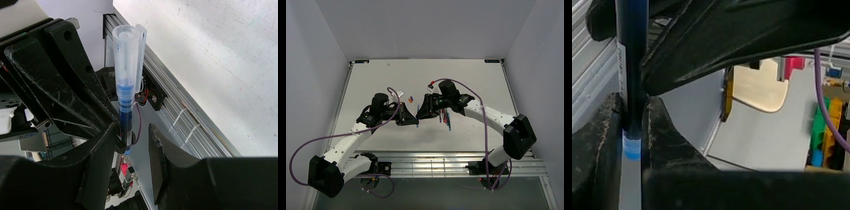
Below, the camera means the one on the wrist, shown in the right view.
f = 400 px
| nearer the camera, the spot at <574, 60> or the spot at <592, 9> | The spot at <592, 9>. |
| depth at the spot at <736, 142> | 2.84 metres. |
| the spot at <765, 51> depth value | 0.14 metres. |
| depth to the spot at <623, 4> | 0.11 metres. |
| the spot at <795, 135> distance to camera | 2.92 metres. |
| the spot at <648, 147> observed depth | 0.09 metres. |
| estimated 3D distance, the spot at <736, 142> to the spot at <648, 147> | 2.76 metres. |
